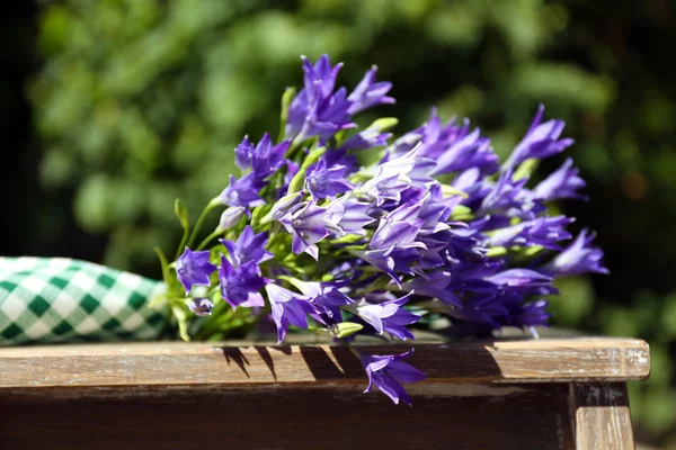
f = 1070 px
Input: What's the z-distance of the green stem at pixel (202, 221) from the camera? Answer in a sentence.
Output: It's about 552 mm away.
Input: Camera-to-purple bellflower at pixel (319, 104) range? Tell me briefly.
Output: Estimated at 567 mm.
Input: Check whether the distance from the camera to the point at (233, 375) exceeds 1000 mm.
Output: no
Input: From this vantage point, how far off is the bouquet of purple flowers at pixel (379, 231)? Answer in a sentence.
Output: The depth is 515 mm.
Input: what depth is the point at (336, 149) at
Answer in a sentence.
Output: I'd say 584 mm.
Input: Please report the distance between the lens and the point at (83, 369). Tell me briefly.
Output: Roughly 511 mm.
